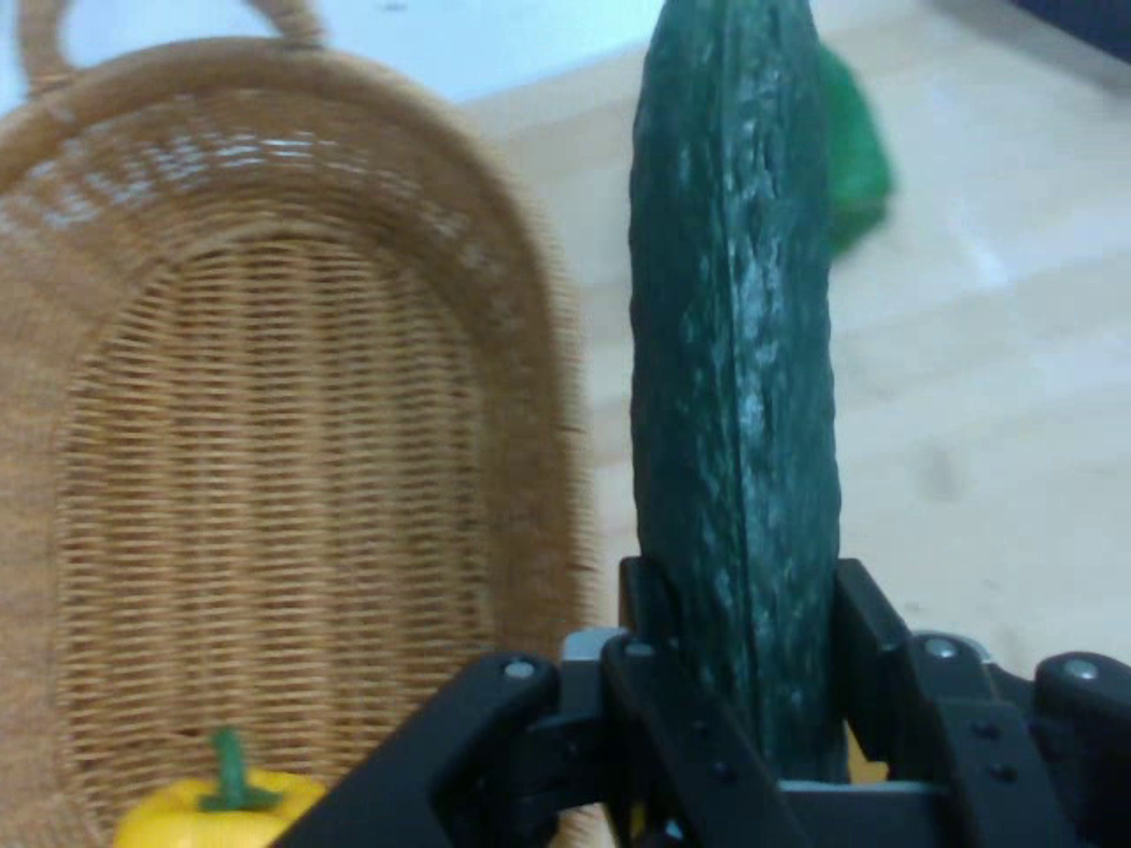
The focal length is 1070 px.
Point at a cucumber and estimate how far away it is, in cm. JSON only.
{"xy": [734, 352], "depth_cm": 15.7}
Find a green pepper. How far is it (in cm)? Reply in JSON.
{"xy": [854, 151], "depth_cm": 36.4}
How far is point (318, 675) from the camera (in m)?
0.399
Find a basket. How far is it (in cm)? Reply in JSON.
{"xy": [265, 530], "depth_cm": 41.1}
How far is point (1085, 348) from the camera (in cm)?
39.5
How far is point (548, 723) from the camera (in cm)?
13.0
